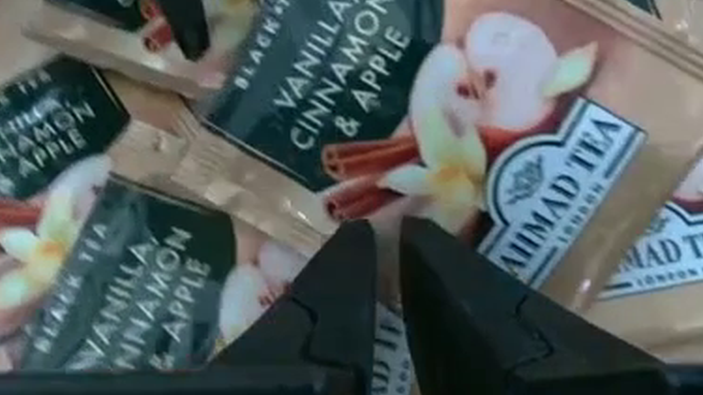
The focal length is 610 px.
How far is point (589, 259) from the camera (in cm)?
10.0
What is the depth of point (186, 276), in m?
0.114
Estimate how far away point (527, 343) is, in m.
0.062
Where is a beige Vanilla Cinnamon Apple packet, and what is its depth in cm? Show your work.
Position in the image: (452, 92)
Edge pixels: (261, 12), (643, 228)
Apparent size = √((643 - 261)² + (228 - 12)²) = 439 px
Real size ≈ 7.4 cm
Depth = focal length × real size / apparent size = 610 × 7.4 / 439 = 10.3 cm
